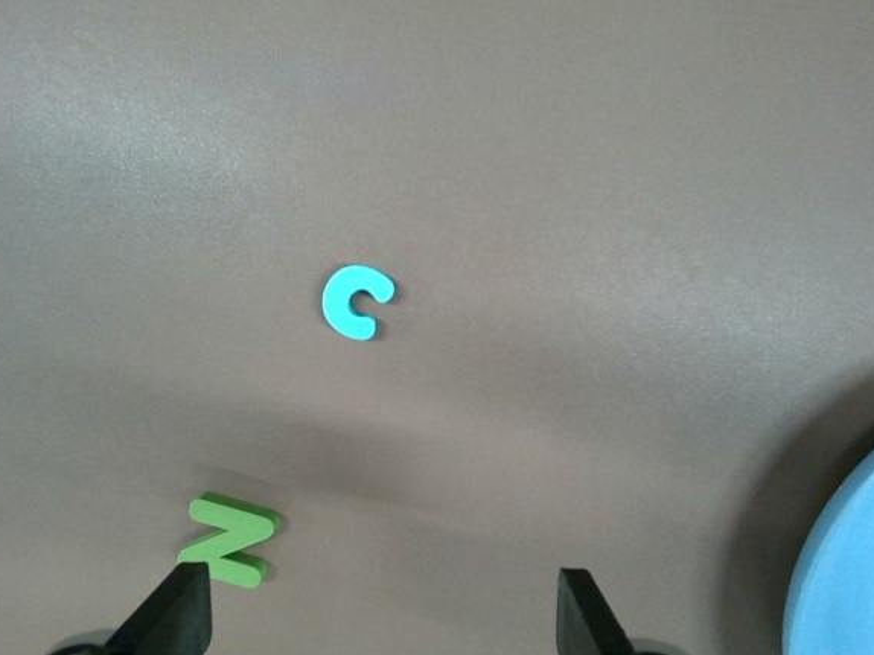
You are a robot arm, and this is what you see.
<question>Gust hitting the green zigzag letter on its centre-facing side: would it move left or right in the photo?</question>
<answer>left</answer>
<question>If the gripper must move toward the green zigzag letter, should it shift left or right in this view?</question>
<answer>left</answer>
